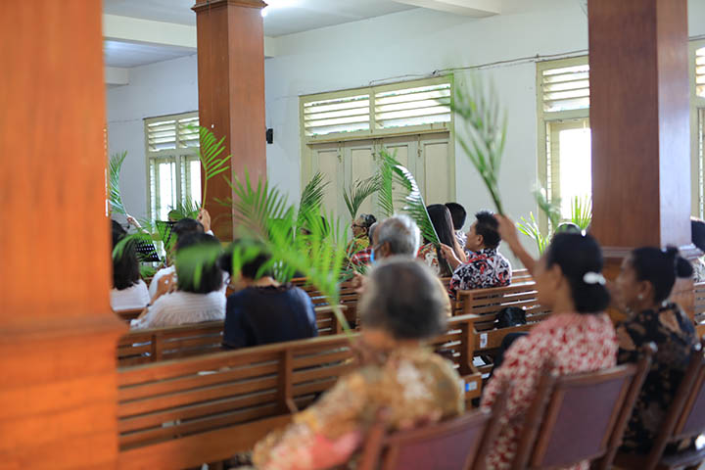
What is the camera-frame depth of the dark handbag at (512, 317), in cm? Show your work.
Edges: (494, 320), (526, 316)
Physical span across the line of sight ≈ 18.7 cm
Apparent span = √((526 - 494)² + (320 - 316)²) = 32 px
Focal length ≈ 810 px
Distance from the camera = focal length × physical span / apparent span = 810 × 18.7 / 32 = 473.3 cm
